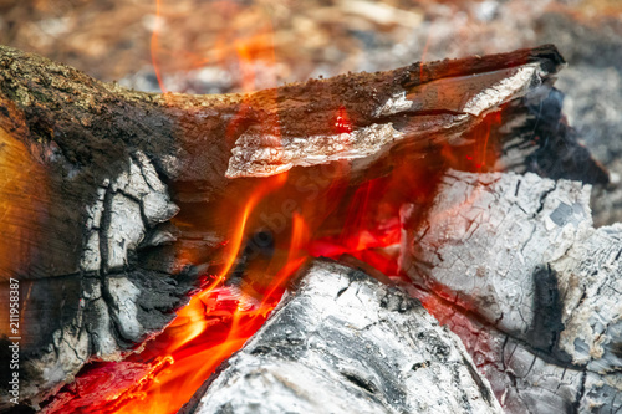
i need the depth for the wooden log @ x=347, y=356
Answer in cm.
About 16.4 cm from the camera.
